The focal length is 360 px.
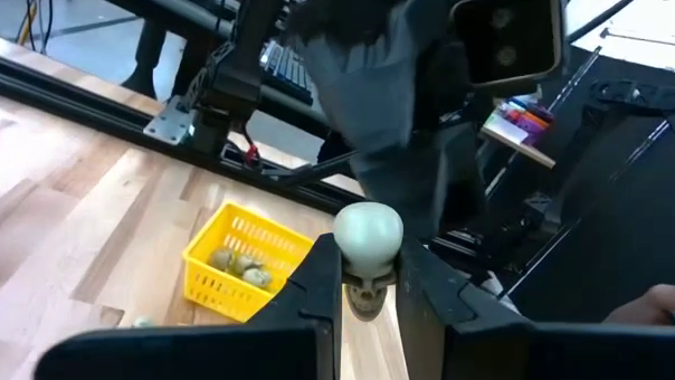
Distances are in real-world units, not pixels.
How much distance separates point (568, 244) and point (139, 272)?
8.046ft

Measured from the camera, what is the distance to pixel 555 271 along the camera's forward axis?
2.218m

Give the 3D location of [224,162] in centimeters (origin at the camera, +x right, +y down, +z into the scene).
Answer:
(-17.4, -4.2, 55.4)

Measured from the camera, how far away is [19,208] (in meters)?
0.335

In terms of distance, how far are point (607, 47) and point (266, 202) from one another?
3.202 metres

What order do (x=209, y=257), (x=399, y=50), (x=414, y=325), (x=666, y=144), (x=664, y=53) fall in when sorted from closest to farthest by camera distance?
(x=414, y=325), (x=399, y=50), (x=209, y=257), (x=666, y=144), (x=664, y=53)

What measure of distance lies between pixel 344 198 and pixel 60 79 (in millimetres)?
478

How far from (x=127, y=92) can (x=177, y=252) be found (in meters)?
0.373

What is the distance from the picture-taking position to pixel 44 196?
1.182 feet

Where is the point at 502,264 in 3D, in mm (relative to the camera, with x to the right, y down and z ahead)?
(331, 149, 726)

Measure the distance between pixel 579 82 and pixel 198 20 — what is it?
110.30 inches

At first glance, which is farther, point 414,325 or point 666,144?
point 666,144

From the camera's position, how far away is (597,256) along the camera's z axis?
2.034 metres

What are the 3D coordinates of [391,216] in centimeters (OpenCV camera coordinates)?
(1.5, 0.7, 9.9)

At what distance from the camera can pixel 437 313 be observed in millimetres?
66

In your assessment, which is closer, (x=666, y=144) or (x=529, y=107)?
(x=666, y=144)

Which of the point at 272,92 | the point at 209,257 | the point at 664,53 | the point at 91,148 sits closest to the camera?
the point at 209,257

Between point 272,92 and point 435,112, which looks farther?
point 272,92

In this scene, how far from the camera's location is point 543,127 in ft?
7.271

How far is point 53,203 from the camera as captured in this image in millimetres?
358

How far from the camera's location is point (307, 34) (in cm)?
13.3

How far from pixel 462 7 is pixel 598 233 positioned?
7.854 ft

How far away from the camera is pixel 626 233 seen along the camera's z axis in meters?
1.932
